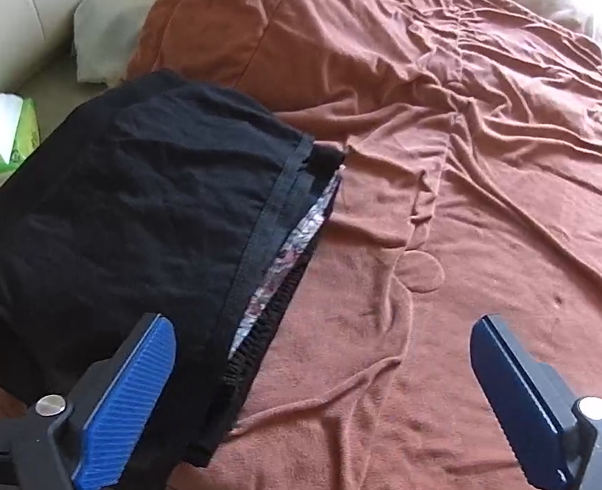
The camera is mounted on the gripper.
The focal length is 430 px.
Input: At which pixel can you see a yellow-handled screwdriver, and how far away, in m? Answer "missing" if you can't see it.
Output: missing
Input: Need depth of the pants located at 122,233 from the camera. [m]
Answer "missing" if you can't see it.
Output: 0.241 m
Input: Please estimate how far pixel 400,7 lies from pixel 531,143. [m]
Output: 0.339 m
